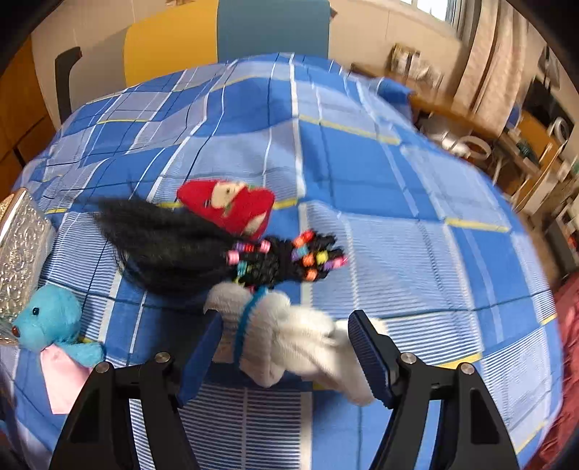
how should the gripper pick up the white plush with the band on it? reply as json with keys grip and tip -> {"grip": "gentle squeeze around the body", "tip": "it's soft, so close slowly and lift straight up without pulling on the band"}
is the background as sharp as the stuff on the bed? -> no, the background looks a bit blurrier than the things on the bed.
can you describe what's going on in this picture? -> a black two-fingered gripper is held over a bed with a blue and white checked cover with yellow stripes. several soft things are lying on it, including a white plush, a red one, a blue one and a bunch of black hair with colorful beads. there's a wooden table and a curtain in the background.
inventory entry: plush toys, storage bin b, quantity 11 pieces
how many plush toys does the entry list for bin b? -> 11 pieces
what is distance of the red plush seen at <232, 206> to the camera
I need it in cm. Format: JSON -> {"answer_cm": 17.0}
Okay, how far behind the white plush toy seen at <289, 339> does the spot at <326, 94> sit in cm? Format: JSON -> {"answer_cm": 19.8}
